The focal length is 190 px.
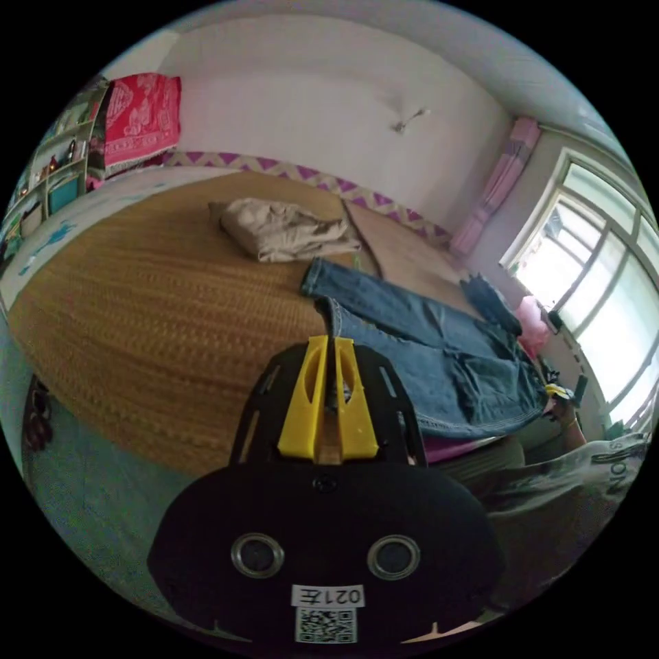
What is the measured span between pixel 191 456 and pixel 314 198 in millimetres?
1461

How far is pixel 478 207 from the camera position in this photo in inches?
59.49

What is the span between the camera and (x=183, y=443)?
0.162 meters

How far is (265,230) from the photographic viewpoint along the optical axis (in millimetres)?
419

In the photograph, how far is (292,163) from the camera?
1389 mm

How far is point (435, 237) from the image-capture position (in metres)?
1.992

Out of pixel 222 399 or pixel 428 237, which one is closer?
pixel 222 399

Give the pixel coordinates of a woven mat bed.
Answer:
(137, 309)

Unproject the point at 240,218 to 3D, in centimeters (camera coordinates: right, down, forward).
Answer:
(-24.9, -31.3, 43.1)

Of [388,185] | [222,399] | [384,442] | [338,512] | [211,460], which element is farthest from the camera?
[388,185]

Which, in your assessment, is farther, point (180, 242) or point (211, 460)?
point (180, 242)

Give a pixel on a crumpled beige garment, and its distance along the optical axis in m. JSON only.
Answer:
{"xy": [281, 230], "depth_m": 0.447}

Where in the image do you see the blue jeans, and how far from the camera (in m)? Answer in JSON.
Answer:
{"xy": [425, 342], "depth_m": 0.473}

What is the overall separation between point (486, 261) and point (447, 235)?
1.955 feet

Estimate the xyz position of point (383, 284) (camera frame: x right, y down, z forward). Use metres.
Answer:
(0.150, -0.158, 0.573)

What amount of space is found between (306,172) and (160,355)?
2023 millimetres

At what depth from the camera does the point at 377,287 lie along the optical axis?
541mm

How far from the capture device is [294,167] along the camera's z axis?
1414mm

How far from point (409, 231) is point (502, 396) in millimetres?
1679

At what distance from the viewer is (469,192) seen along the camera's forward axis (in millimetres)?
1573
